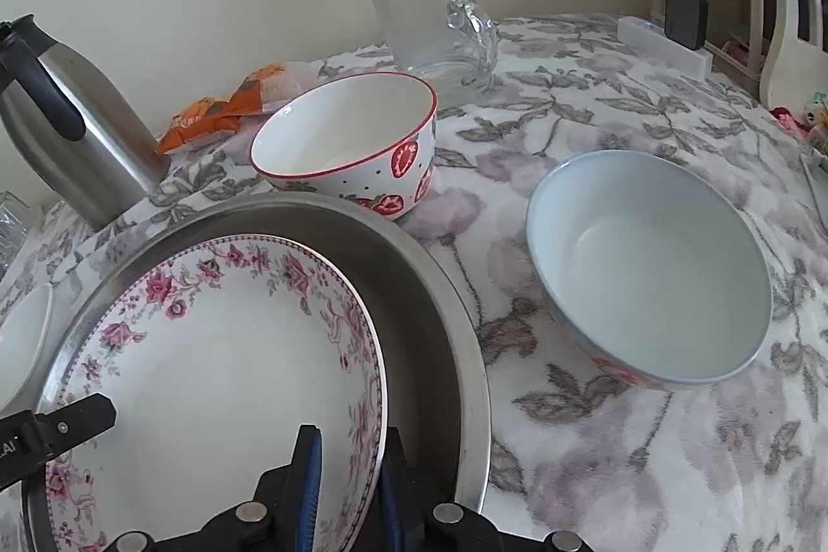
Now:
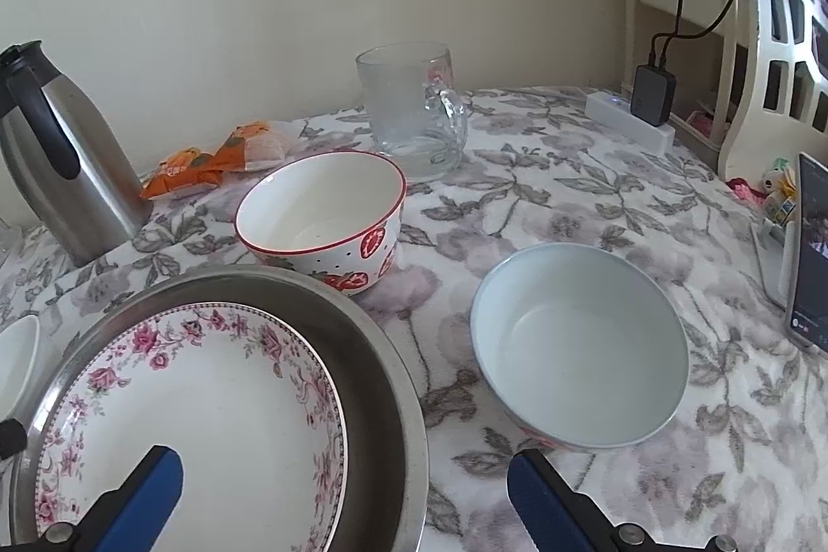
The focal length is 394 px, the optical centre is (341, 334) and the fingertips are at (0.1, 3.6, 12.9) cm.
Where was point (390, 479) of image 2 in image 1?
[440, 433]
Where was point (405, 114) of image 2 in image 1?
[428, 37]
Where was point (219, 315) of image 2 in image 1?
[237, 249]
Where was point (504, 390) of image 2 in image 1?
[574, 312]
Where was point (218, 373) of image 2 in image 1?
[240, 317]
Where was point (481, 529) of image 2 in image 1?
[547, 486]
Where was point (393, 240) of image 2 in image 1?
[428, 159]
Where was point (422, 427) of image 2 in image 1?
[480, 361]
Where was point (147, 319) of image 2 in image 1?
[160, 264]
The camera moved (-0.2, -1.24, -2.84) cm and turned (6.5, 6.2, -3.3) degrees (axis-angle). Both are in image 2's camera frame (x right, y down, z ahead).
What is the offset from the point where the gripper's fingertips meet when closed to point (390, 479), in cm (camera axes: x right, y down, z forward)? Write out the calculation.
Same point in image 1: (440, 433)
Lens distortion: small
With the camera's turn undone = (440, 433) rotated by (-6.5, -6.2, 3.3) degrees = (391, 484)
Shift in y = 484 - 479 = 5 px, too small to triangulate
Depth by eye ~ 13.6 cm
Right of the camera ~ 1.8 cm
Down from the camera ~ 5.3 cm
From the fingertips = (right, down, depth) - fingertips = (1.8, 5.3, 13.6) - (0.1, 3.6, 12.9) = (1.7, 1.7, 0.7) cm
Between the fingers? maybe
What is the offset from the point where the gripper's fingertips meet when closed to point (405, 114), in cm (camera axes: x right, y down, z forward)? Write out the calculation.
Same point in image 1: (428, 37)
Lens distortion: too large to triangulate
Depth by eye ~ 28.0 cm
Right of the camera ~ 5.2 cm
Down from the camera ~ -17.9 cm
From the fingertips = (right, down, depth) - fingertips = (5.2, -17.9, 28.0) - (0.1, 3.6, 12.9) = (5.1, -21.5, 15.1) cm
Between the fingers? no
